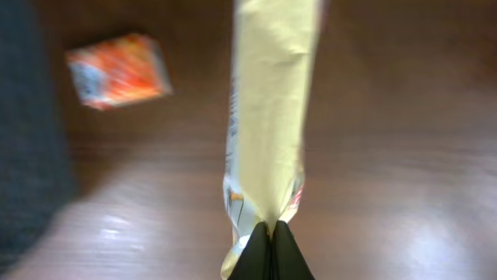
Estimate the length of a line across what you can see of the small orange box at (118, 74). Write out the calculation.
Actual size: about 6.0 cm
Opposite edges: (109, 41), (127, 102)
Size in pixels = sqrt((127 - 109)^2 + (102 - 41)^2) = 64 px
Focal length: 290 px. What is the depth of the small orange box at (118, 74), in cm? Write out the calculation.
Depth = focal length * actual size / size in pixels = 290 * 6.0 / 64 = 27.2 cm
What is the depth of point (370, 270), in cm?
33.7
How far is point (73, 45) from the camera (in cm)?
28.9
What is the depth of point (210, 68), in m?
0.286
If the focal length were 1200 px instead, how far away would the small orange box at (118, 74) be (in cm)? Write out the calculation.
Depth = focal length * actual size / size in pixels = 1200 * 6.0 / 64 = 112.5 cm
